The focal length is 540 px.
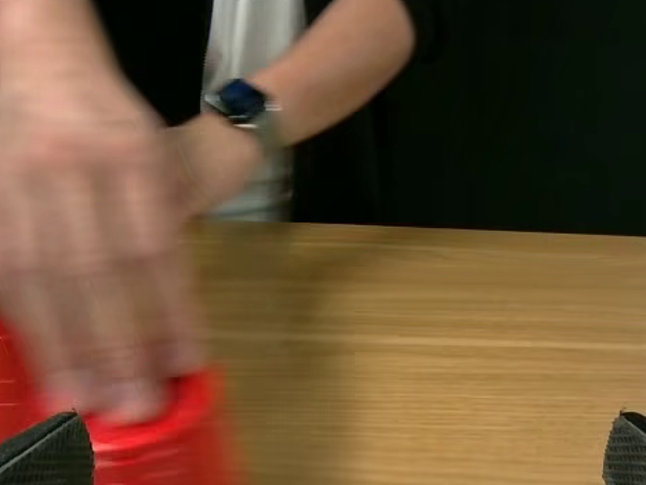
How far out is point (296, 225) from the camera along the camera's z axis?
0.631 m

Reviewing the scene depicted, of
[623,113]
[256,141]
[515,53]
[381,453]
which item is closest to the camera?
[381,453]

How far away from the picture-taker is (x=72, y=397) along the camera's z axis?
0.204 m

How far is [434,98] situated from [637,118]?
1.274 ft

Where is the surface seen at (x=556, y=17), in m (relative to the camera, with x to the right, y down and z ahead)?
(0.384, -0.370, 0.861)

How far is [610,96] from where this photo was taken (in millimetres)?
919

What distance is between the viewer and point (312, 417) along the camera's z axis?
34.9 centimetres

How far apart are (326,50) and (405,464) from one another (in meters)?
0.309

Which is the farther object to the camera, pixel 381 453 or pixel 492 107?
pixel 492 107

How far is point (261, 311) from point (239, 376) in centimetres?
8.7

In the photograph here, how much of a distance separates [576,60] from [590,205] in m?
0.278

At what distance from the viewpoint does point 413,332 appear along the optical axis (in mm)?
439

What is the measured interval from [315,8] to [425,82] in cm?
33.1

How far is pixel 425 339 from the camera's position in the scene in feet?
1.414

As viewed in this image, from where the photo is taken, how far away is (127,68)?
23.94 inches

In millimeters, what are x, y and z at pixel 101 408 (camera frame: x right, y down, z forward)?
(-81, 61, 197)

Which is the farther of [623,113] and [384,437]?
[623,113]

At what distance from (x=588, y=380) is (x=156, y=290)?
0.325 meters

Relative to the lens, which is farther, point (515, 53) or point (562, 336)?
point (515, 53)

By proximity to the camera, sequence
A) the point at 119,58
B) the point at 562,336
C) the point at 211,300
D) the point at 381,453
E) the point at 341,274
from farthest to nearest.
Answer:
the point at 119,58 → the point at 341,274 → the point at 211,300 → the point at 562,336 → the point at 381,453

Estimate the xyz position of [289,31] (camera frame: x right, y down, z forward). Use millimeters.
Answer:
(-37, -237, 602)

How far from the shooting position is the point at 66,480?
0.292ft

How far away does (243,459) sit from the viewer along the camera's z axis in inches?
12.47
